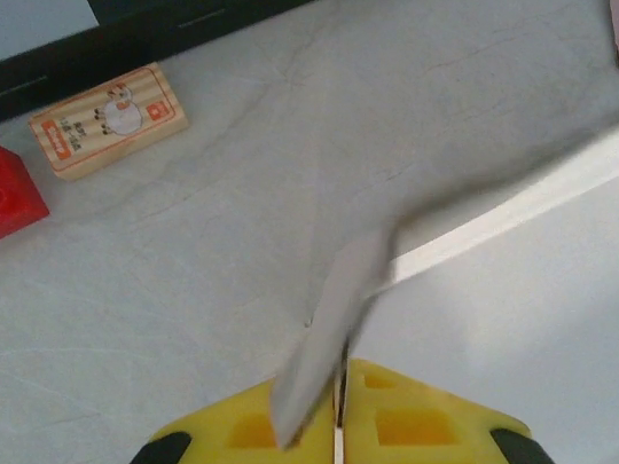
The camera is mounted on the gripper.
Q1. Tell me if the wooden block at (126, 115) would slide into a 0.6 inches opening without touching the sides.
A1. no

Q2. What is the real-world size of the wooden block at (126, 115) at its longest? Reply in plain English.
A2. Approximately 2.3 inches.

